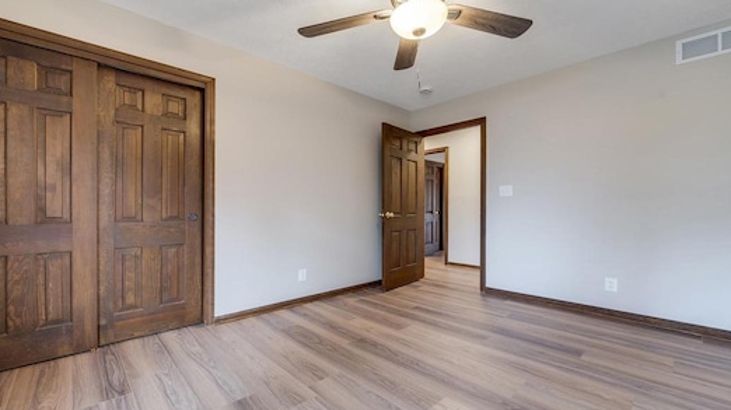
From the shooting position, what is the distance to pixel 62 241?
1.98 m

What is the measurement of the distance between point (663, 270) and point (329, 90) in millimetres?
3607

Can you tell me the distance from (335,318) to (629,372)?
83.1 inches

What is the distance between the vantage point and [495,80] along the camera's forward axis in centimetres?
353

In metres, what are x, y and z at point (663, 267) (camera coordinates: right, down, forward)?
(2.55, 0.55, 2.72)

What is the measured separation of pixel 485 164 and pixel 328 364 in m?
2.95

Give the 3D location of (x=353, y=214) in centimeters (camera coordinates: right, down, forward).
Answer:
(-16, 13, 380)

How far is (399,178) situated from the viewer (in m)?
4.08

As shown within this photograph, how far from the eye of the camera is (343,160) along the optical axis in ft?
12.1

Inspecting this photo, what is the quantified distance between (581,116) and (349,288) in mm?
3081

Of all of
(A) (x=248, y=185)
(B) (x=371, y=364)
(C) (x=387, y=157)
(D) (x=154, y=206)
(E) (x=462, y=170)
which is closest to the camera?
(B) (x=371, y=364)

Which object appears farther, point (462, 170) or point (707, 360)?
point (462, 170)

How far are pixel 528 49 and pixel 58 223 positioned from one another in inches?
155

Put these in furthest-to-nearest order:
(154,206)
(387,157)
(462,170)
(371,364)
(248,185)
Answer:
(462,170) → (387,157) → (248,185) → (154,206) → (371,364)

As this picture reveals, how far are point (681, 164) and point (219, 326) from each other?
4.11 m

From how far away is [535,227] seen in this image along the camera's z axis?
3426 mm

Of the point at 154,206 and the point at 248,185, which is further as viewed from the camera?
the point at 248,185

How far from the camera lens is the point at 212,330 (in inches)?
96.7

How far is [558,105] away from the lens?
3292mm

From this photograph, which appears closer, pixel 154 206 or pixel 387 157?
pixel 154 206

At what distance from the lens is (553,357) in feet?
6.97

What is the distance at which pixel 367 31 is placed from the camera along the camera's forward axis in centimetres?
252

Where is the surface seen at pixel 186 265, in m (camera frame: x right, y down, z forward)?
(-1.51, 0.51, 2.52)
